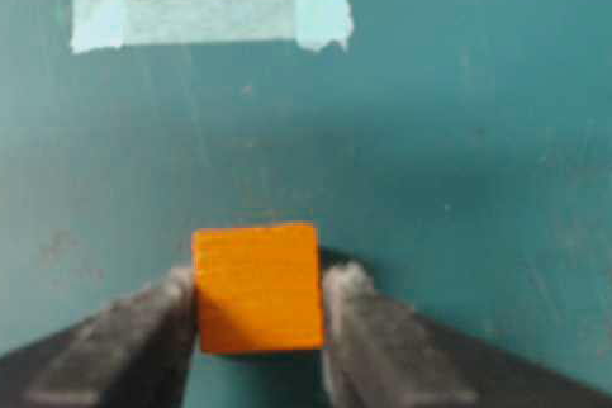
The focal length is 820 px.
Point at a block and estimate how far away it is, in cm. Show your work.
Location: (259, 286)
Opposite edges: (197, 295), (320, 285)
Size in the image = sqrt((320 - 197)^2 + (295 - 285)^2) = 123 px
True size: about 2.3 cm
Depth = focal length * true size / size in the image = 820 * 2.3 / 123 = 15.3 cm
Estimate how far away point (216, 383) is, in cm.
17.9
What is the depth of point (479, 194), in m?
0.186
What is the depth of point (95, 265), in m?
0.182
